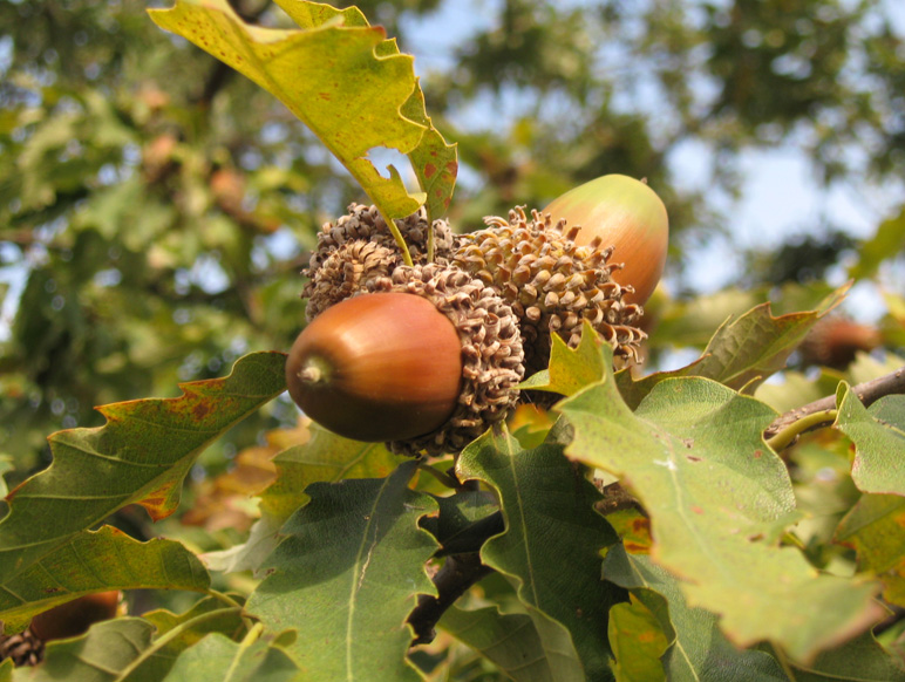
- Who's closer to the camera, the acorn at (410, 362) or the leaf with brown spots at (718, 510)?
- The leaf with brown spots
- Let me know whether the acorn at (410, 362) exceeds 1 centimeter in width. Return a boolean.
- True
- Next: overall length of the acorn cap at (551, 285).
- 3.3 centimeters
